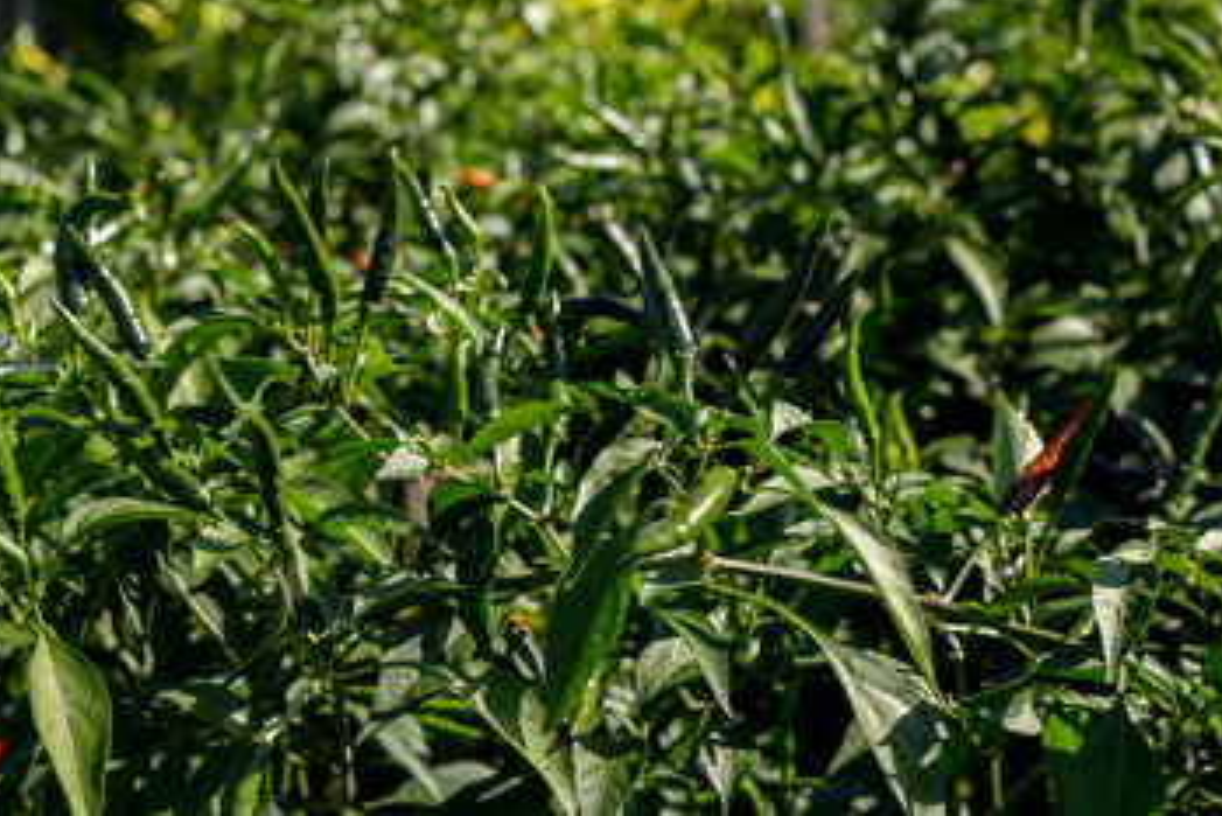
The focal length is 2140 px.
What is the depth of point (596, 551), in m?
0.588
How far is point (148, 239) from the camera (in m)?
0.885
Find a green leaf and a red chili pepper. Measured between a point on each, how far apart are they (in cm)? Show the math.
Green leaf: pixel (870, 562), depth ≈ 60.3 cm
Red chili pepper: pixel (1041, 467), depth ≈ 69.2 cm
Gap across the image ≈ 7.4 cm
Depth gap = 69.2 − 60.3 = 8.9 cm
Straight-line distance = √(gap across the image² + depth gap²) = √(7.4² + 8.9²) = 11.6 cm
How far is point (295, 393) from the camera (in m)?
0.695
